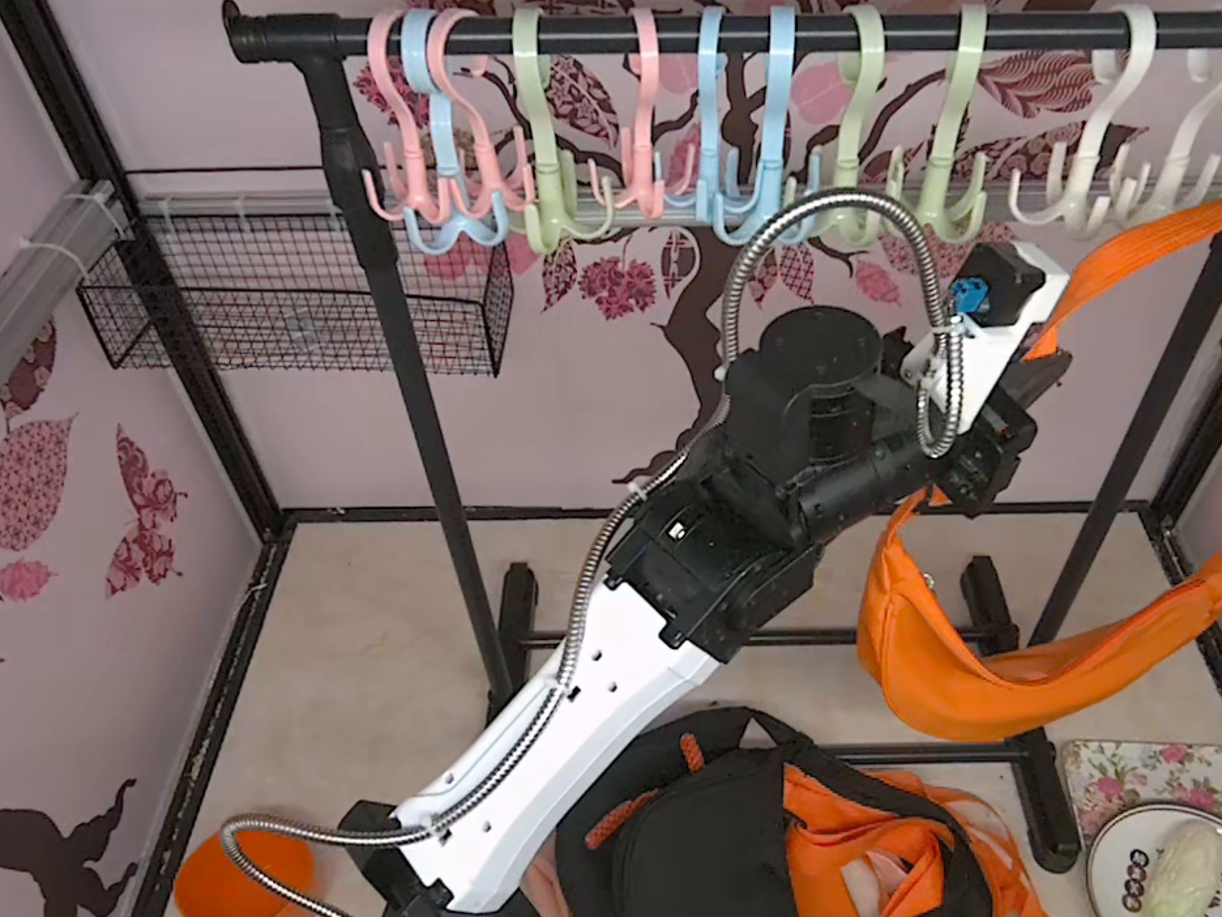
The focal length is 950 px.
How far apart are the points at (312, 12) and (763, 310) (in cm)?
62.2
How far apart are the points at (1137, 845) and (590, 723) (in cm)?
69.0
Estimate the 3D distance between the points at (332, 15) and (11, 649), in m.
0.584
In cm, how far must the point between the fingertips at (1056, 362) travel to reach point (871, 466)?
16.0
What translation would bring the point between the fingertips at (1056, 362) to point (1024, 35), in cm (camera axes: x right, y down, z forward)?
-3.5, -16.8, -4.4
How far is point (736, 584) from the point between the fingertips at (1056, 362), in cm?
26.1
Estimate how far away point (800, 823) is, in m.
0.882
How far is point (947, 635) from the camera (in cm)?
65.5
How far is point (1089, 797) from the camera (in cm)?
96.9
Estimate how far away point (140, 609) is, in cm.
99.9
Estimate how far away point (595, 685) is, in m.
0.464
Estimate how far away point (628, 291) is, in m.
1.044
